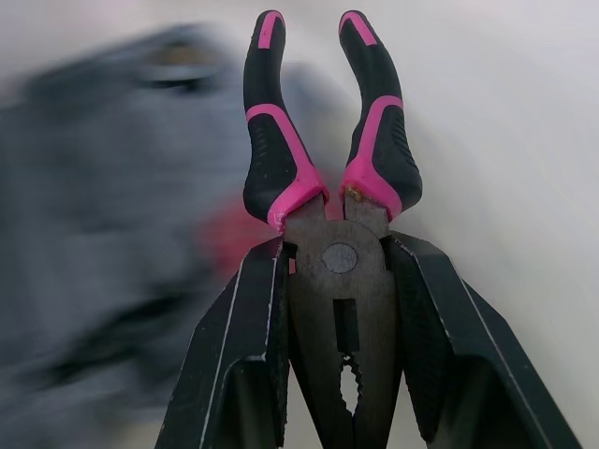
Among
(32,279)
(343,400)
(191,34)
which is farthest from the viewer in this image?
(191,34)

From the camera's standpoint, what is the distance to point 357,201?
3.62 inches

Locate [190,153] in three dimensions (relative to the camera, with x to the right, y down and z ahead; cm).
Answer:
(-5.6, -3.5, 18.9)

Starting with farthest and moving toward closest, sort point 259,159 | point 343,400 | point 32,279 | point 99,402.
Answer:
point 32,279 > point 99,402 > point 259,159 > point 343,400

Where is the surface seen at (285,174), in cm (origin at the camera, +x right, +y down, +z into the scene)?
(-0.4, -1.2, 9.2)

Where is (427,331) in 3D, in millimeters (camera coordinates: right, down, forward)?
(22, 19, 64)

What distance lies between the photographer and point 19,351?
5.45 inches

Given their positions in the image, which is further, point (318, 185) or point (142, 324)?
point (142, 324)

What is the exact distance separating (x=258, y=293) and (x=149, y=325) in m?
0.097

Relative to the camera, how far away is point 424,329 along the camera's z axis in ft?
0.213

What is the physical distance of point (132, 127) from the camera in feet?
0.647

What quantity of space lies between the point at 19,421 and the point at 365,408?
13.1 cm

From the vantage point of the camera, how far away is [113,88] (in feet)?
0.690

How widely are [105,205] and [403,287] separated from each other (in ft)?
0.495

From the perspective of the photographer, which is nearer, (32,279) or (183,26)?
(32,279)

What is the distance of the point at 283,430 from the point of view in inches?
2.65

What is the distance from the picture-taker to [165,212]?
0.172m

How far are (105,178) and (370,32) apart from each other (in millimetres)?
140

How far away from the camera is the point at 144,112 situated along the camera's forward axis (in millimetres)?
202

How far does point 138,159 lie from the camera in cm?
18.7

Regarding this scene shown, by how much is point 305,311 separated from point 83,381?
10.5 cm

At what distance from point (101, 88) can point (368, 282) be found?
7.98 inches

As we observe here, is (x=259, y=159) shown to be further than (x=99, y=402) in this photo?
No
